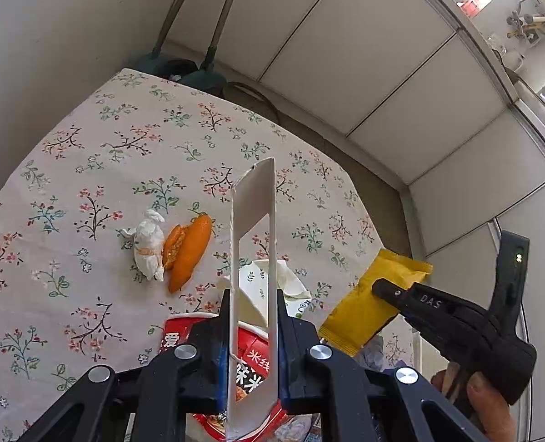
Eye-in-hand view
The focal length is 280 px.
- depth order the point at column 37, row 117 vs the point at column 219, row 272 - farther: The point at column 37, row 117
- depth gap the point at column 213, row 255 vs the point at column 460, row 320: 13.8 cm
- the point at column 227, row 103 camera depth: 42.0 cm
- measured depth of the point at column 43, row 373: 14.6 cm
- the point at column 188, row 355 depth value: 6.9 cm
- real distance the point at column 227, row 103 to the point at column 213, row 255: 25.8 cm
